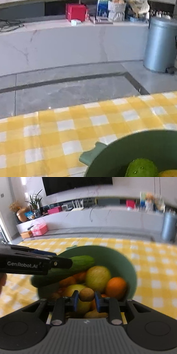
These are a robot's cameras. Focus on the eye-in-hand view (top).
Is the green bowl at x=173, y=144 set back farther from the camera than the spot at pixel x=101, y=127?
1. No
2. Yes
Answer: 1.
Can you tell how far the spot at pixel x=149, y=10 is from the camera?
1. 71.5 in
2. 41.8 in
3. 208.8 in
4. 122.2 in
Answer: 1.
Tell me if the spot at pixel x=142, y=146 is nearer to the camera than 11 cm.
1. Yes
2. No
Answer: 2.
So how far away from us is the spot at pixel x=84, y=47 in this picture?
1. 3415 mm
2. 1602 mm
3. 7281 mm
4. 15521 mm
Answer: 2.
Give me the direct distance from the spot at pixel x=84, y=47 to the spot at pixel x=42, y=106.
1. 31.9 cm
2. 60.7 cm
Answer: 2.
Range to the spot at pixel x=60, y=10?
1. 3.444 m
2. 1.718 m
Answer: 2.
